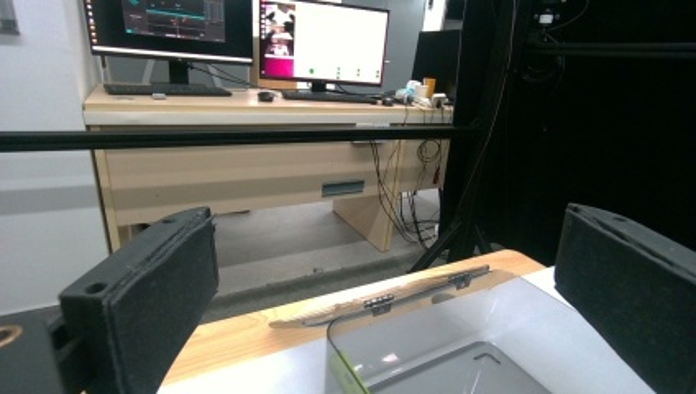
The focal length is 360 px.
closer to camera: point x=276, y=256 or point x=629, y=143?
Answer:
point x=629, y=143
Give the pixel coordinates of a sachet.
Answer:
no sachet visible
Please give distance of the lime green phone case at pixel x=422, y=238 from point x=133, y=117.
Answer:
no lime green phone case in this image
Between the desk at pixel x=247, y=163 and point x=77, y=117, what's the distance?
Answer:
53.6 cm
